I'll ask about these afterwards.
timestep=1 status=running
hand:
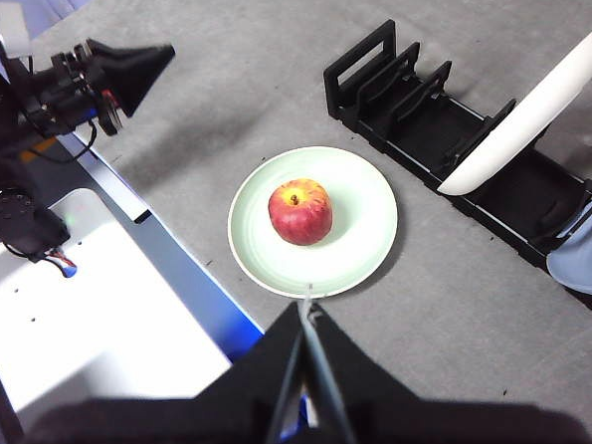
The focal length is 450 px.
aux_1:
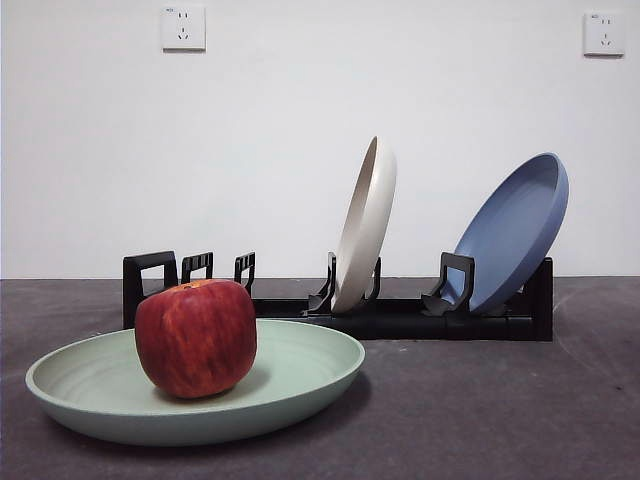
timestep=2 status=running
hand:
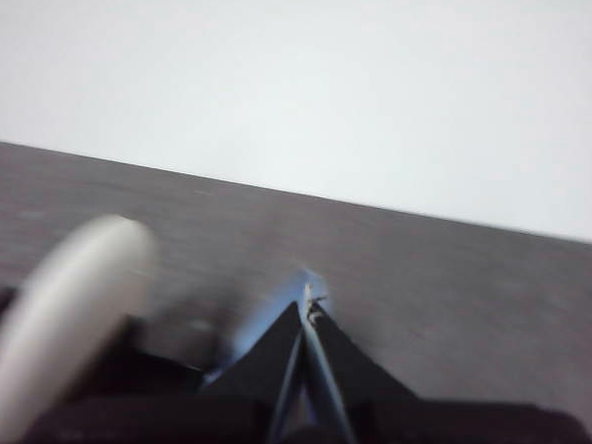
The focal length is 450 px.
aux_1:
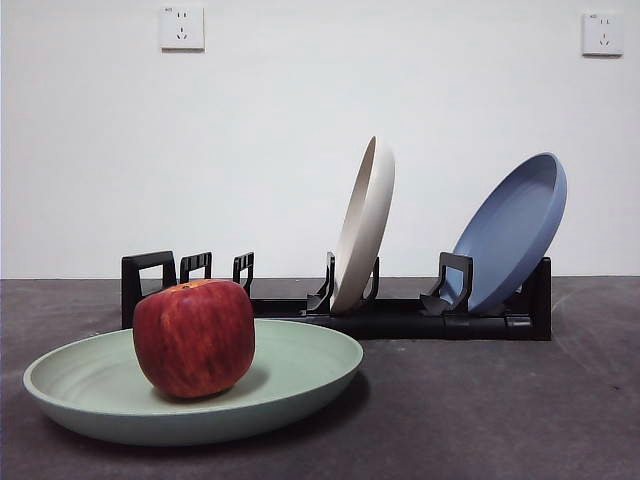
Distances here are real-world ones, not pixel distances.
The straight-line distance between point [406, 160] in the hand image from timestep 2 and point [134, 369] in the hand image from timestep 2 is 50 cm.
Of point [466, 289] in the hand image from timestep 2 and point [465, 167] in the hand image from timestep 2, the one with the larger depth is point [465, 167] in the hand image from timestep 2.
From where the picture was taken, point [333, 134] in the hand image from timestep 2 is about 73 cm away.
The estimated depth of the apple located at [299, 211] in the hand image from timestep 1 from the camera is 48 cm.
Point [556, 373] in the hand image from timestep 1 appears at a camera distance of 43 cm.
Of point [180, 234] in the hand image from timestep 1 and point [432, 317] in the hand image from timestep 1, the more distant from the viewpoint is point [180, 234] in the hand image from timestep 1.
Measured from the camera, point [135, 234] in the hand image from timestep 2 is 38 cm away.
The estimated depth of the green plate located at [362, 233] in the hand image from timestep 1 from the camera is 53 cm.
